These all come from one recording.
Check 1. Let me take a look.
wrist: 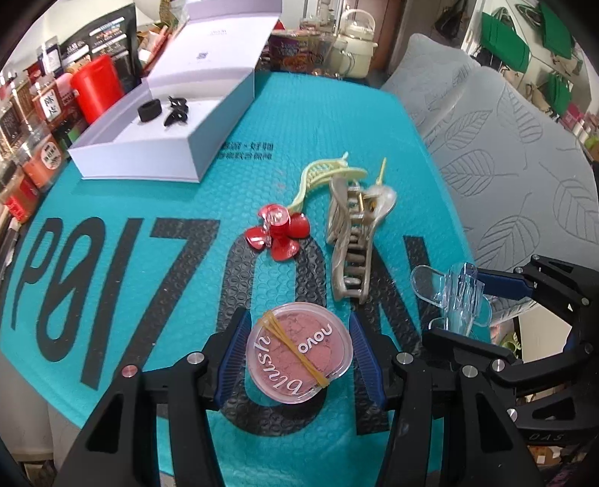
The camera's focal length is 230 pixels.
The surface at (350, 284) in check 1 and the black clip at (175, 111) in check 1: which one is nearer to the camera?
the surface at (350, 284) in check 1
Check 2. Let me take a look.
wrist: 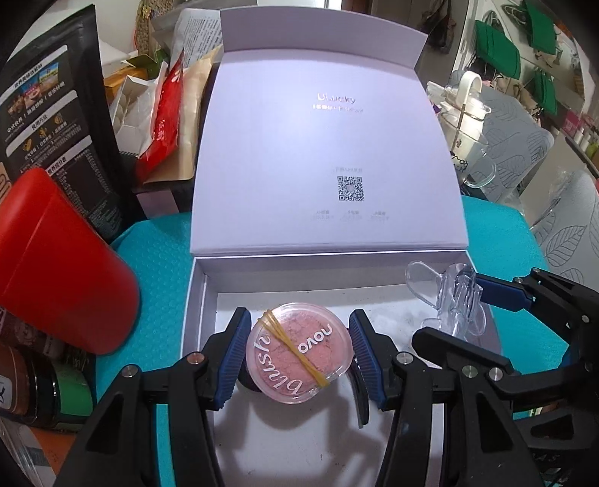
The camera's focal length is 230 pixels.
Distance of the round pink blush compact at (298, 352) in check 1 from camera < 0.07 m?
no
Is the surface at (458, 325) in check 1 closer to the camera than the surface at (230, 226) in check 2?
yes
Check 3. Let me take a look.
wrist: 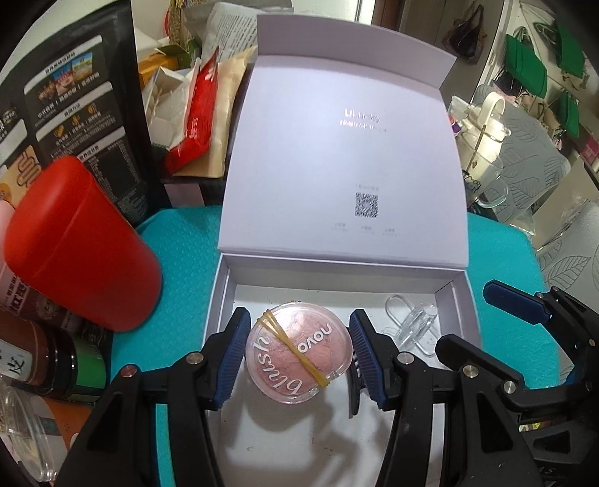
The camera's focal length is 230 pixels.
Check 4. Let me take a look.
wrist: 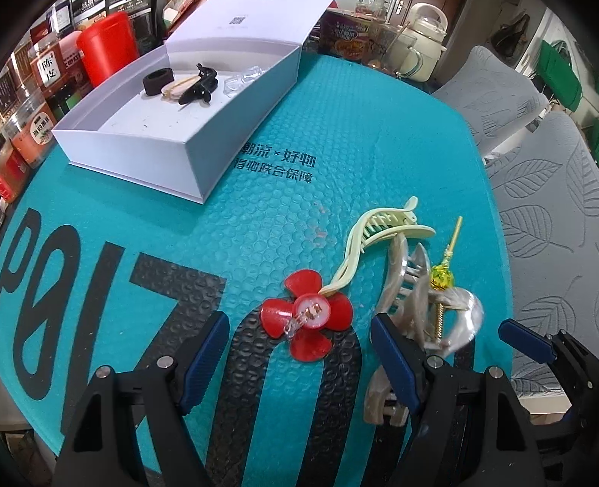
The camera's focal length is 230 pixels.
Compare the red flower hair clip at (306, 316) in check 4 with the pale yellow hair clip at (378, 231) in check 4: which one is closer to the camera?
the red flower hair clip
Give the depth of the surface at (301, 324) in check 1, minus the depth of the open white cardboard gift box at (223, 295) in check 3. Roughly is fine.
-0.06 m
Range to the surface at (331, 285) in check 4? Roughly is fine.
0.13 m
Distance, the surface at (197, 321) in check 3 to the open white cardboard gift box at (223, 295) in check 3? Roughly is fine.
0.05 m
